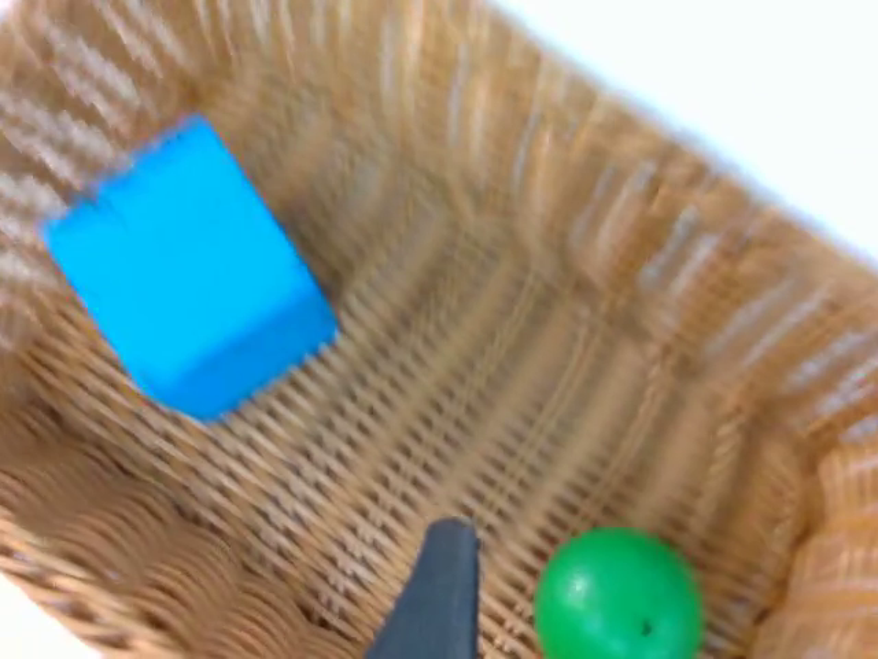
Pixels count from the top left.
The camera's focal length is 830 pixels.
> How much is the width of the blue cube? Tell me briefly.
Maybe 5.1 cm.
> From the camera, how far is the blue cube? Tell me briefly.
Looks like 21.3 cm.
> depth from camera for the green ball
Tell me briefly.
21.9 cm or so.
